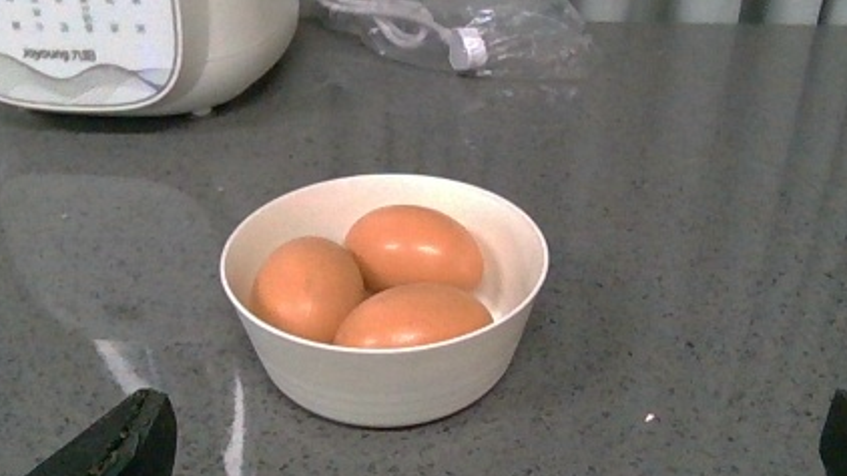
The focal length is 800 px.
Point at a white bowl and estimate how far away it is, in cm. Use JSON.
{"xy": [382, 354], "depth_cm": 24.2}
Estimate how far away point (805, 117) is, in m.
0.52
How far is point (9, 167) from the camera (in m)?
0.46
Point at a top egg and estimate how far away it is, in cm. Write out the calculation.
Pixel: (414, 246)
Endpoints: (345, 247), (480, 250)
Size in pixels = sqrt((480 - 345)^2 + (250 - 247)^2) = 135 px
Real size ≈ 5.3 cm
Distance from the camera = focal length * real size / size in pixels = 800 * 5.3 / 135 = 31.4 cm
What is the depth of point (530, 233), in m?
0.30
